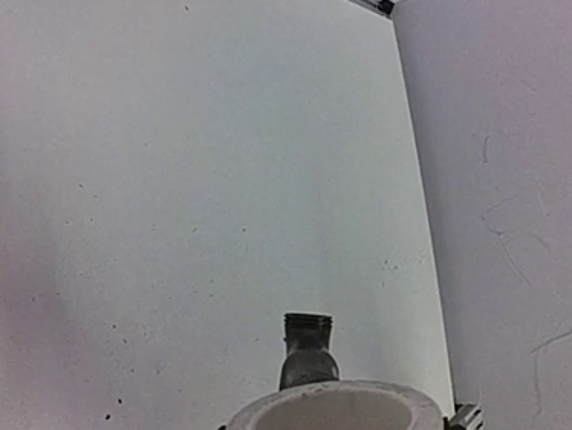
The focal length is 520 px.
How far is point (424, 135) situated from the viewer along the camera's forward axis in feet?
2.879

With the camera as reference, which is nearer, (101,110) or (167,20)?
(101,110)

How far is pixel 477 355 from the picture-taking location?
0.836 metres

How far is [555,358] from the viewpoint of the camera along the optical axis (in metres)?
0.746

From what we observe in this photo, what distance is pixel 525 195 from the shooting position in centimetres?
76.9

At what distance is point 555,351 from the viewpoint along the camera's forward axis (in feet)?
2.444

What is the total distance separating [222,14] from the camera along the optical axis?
548 mm

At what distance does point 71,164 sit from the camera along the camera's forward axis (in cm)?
39.6

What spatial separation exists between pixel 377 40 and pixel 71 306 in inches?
25.21

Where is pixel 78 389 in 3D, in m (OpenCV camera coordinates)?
(-0.163, 0.136, 0.371)

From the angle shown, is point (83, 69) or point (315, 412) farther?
point (83, 69)

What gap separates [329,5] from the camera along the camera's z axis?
0.716 meters

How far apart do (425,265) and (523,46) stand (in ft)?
1.295

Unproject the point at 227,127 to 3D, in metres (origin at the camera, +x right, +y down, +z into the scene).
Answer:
(-0.062, -0.090, 0.534)

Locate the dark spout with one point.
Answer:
[308,351]

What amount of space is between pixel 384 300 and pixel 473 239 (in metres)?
0.226

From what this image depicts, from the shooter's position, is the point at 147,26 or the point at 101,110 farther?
the point at 147,26

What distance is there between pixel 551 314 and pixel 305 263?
0.441 meters
